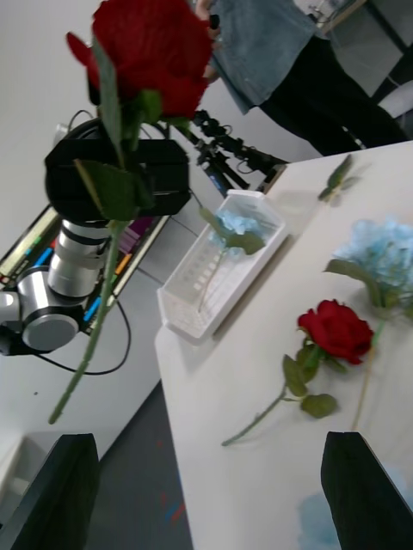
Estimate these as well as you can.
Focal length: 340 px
From where the picture was taken, the spot at pixel (83, 410) is about 2.76 m away.
The image puts the blue flower at pixel (241, 226) at a depth of 0.83 m.
In the comparison between the spot at pixel (351, 424) and the spot at pixel (125, 423), the closer to the camera is the spot at pixel (351, 424).
The distance from the camera to the spot at pixel (126, 264) comes out to 2.15 m.
Straight-line distance, the spot at pixel (126, 264) to the blue flower at pixel (241, 226): 1.44 m.
The spot at pixel (197, 296) has a depth from the camera of 1.01 m.
The camera sees the spot at pixel (323, 90) at a depth of 1.43 m.
